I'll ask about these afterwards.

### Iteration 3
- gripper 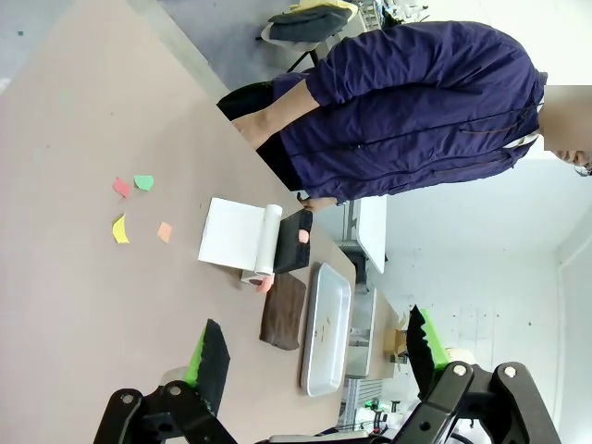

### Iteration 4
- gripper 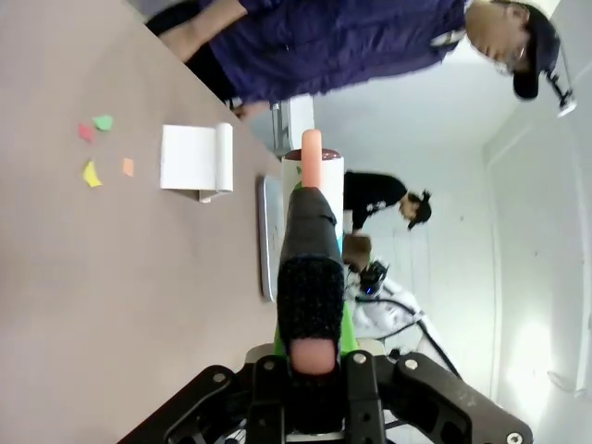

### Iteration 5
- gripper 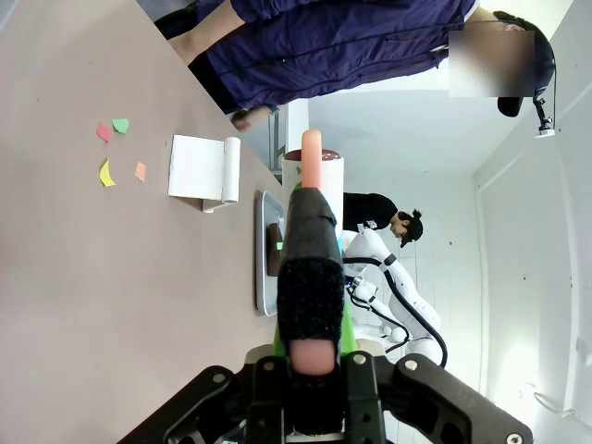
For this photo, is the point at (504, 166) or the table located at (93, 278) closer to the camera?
the table located at (93, 278)
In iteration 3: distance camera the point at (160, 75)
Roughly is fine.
about 0.39 metres
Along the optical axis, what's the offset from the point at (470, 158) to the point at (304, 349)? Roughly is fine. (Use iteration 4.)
about -3.84 metres
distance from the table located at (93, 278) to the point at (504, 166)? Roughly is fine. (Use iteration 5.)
about 4.19 metres
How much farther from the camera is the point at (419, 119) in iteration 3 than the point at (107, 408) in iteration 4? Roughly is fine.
0.36 metres
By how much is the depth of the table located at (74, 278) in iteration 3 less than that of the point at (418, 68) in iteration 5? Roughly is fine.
0.48 metres
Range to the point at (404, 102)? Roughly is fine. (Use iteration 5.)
about 3.05 metres
